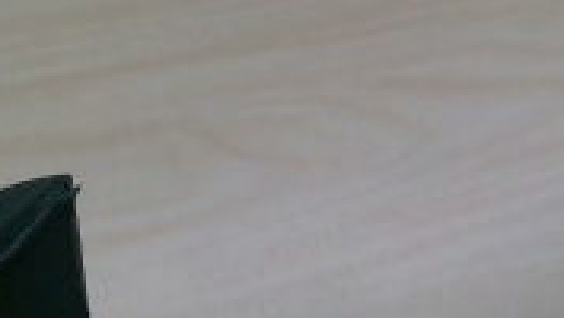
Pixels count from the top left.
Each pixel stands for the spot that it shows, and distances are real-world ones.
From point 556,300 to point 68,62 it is 16 cm.
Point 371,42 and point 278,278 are 9 cm apart.
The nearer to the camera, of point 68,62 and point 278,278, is point 278,278.
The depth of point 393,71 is 21 cm.
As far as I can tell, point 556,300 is 16 cm from the camera.
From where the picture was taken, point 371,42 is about 22 cm away.
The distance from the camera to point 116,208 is 19 cm.
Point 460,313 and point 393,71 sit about 8 cm from each other.
